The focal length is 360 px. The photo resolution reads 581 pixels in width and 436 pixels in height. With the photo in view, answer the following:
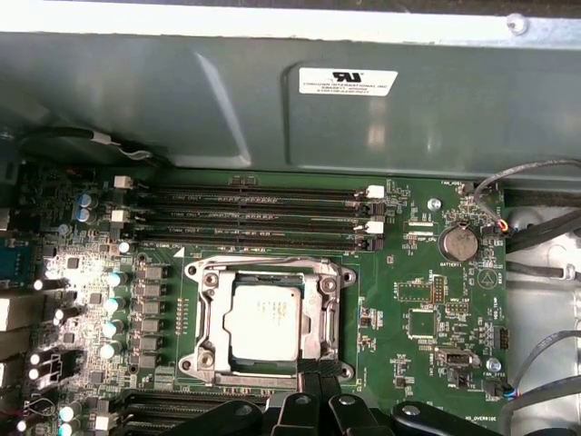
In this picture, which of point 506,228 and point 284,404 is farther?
point 506,228

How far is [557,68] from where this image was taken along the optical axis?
101mm

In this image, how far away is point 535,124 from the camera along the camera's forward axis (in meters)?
0.141

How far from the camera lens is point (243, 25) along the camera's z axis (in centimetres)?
7.6

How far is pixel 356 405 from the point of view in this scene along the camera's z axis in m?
0.105

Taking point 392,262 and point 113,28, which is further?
point 392,262

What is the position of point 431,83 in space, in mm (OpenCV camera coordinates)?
(44, -44, 112)

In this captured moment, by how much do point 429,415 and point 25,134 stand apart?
0.662 ft

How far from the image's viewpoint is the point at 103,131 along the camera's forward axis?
178mm

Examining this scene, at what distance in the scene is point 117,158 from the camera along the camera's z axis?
216mm

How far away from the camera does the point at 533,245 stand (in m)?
0.229

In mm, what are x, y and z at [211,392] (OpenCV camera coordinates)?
(-47, 100, 210)

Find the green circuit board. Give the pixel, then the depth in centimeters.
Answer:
[414,291], 21.6 centimeters

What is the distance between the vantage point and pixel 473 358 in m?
0.200

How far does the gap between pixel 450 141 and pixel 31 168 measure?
0.246 meters

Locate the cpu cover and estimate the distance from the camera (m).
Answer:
[322,313], 0.208 m

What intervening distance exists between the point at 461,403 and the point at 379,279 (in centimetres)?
8.6

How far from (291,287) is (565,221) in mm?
178
